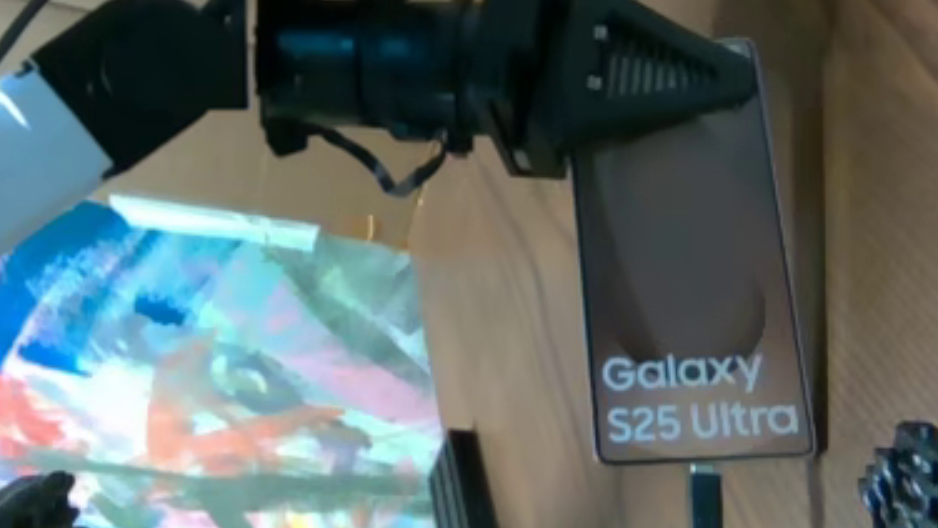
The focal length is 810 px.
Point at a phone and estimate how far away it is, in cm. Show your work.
Location: (694, 351)
Opposite edges: (676, 125), (707, 459)
Size in the image = sqrt((707 - 676)^2 + (459 - 125)^2) = 335 px
Physical size ≈ 12.3 cm
Depth = focal length * physical size / size in the image = 810 * 12.3 / 335 = 29.7 cm
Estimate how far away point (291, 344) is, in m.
1.05
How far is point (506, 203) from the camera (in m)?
0.64
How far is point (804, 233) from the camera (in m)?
0.31
